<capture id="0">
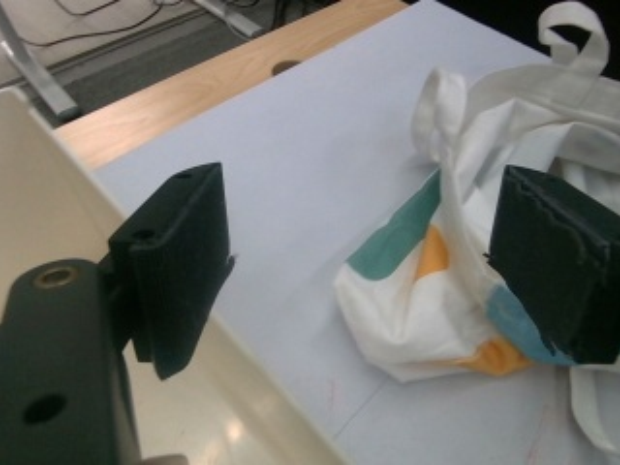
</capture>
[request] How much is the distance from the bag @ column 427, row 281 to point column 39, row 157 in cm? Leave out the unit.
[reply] 24
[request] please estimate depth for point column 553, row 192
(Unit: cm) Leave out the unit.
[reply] 9
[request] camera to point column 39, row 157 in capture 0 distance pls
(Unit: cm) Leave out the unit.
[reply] 24
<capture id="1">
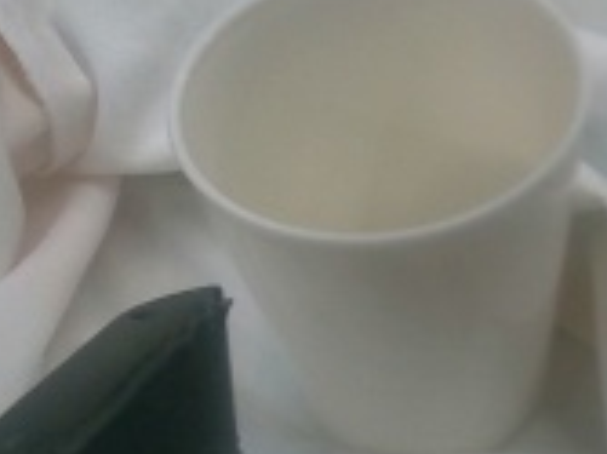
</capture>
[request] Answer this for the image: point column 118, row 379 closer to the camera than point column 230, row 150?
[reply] yes
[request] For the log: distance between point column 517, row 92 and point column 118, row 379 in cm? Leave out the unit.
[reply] 11
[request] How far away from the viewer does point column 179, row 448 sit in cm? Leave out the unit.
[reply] 8
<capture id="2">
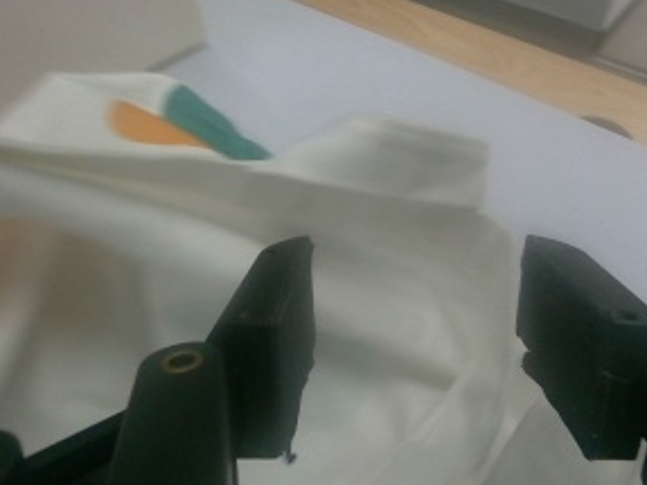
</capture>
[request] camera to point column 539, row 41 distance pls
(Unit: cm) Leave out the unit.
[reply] 148
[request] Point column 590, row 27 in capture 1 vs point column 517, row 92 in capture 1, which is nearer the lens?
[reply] point column 517, row 92 in capture 1
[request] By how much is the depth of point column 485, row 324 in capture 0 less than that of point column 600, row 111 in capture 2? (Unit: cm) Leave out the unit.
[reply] 7
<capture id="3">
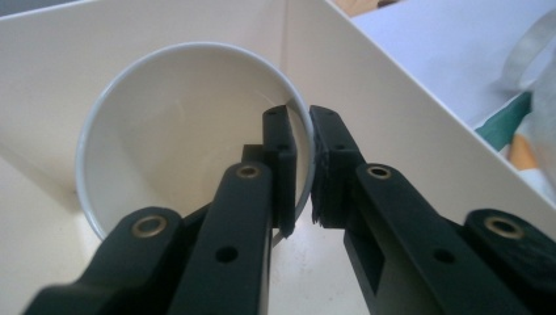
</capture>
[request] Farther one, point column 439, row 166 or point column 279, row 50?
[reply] point column 279, row 50
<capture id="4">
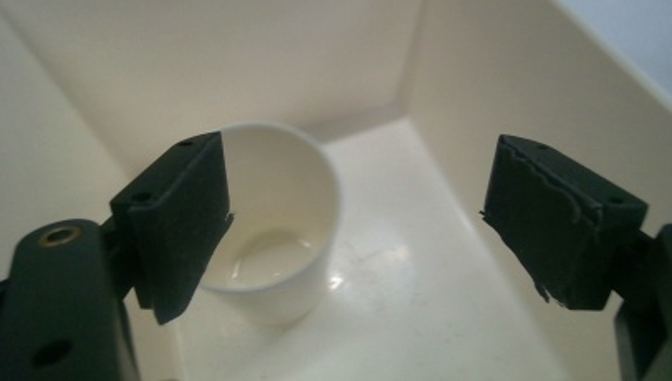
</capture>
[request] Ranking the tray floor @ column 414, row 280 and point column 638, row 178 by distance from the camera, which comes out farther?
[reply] tray floor @ column 414, row 280
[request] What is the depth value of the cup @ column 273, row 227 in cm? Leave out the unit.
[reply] 23
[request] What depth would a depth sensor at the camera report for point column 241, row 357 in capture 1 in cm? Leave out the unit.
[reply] 22
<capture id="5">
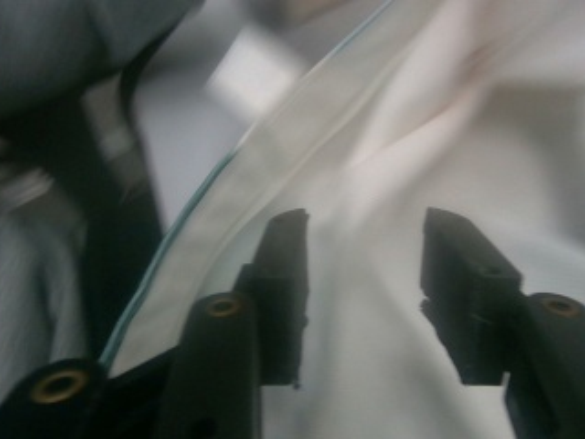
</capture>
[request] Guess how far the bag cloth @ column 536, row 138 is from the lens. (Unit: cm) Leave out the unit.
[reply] 18
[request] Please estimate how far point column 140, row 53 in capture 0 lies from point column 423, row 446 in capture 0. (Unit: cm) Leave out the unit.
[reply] 170
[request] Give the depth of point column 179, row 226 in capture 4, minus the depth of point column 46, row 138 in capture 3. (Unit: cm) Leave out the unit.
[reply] -11
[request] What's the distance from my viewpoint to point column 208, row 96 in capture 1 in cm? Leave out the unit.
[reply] 16
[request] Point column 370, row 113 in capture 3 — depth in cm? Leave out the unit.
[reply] 17
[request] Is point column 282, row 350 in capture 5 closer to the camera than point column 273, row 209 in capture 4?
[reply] yes
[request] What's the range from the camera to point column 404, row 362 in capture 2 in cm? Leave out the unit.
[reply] 19
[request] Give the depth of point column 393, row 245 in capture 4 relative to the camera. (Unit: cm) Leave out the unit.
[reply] 24
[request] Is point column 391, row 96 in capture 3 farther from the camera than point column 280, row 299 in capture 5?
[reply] yes
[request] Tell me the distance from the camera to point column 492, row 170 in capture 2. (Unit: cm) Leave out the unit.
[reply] 29
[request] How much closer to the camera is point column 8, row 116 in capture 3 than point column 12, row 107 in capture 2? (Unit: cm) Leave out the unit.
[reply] 16
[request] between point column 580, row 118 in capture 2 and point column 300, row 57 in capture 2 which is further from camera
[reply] point column 300, row 57 in capture 2
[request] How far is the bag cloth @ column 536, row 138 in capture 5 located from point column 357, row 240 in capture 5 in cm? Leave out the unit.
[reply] 10
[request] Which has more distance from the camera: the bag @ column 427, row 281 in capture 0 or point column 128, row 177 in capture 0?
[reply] point column 128, row 177 in capture 0
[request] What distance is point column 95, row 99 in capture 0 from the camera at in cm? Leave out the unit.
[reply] 141
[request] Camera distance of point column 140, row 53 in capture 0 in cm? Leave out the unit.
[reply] 159
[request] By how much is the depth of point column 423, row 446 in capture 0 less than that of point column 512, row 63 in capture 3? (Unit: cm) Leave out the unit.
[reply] 6
